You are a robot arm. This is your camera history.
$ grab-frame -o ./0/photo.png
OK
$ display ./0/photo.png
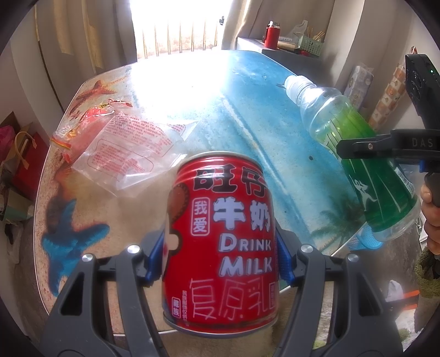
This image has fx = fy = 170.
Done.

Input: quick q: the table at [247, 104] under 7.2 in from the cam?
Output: no
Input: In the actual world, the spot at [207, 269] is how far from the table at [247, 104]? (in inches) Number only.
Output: 10.0
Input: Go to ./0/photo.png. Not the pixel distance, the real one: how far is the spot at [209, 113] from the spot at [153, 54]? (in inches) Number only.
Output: 83.9
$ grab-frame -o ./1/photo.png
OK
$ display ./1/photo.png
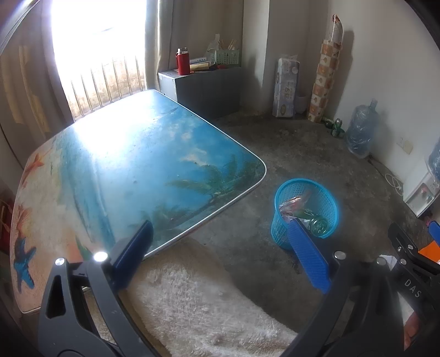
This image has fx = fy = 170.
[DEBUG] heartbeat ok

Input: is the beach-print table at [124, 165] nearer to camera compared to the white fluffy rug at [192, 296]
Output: no
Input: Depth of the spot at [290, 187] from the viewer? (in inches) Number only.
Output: 23.7
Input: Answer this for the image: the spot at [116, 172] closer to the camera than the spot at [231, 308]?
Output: no
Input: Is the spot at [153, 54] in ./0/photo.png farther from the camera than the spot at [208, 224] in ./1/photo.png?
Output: yes
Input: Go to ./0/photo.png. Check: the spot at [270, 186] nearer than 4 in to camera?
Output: no
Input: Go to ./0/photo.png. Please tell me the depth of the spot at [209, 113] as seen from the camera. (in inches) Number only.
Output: 9.3
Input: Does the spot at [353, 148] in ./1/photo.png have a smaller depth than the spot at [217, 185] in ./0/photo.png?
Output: no
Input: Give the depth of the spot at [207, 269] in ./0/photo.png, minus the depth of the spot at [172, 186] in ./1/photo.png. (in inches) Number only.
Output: -7.0
